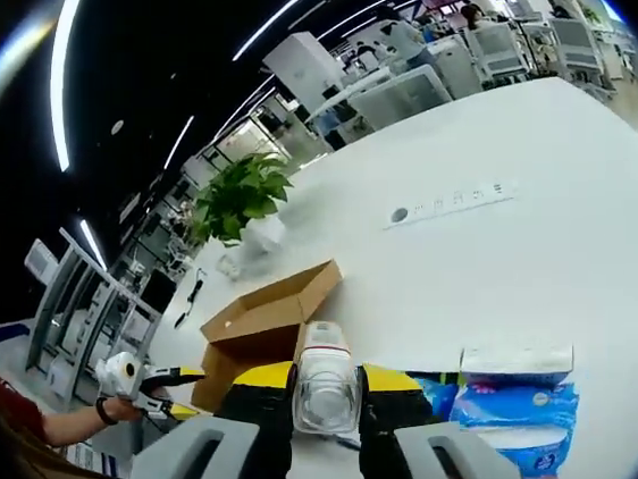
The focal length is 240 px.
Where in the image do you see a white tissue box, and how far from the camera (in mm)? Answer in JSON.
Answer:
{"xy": [515, 360], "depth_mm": 135}

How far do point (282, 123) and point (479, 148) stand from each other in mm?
6009

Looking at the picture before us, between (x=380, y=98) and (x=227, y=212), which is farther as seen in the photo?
(x=380, y=98)

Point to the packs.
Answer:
(519, 409)

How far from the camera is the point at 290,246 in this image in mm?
710

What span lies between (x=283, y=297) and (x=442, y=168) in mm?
473

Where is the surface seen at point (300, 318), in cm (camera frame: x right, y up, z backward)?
(-2.8, -11.6, -33.8)

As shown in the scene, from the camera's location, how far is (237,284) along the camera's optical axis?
78.7 centimetres

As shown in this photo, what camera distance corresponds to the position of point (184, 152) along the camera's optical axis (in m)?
5.402

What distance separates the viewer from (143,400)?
0.813 ft

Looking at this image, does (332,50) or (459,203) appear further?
(332,50)

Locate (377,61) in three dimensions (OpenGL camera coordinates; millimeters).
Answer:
(1196, 3819, -3970)

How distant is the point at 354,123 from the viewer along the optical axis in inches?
156.51

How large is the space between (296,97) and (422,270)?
5580 millimetres

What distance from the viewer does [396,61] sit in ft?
6.365

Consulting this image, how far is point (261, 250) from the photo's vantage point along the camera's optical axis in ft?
2.640

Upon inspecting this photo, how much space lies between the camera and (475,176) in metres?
0.400

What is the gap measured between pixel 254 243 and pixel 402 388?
2.438 feet

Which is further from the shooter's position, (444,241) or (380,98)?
(380,98)
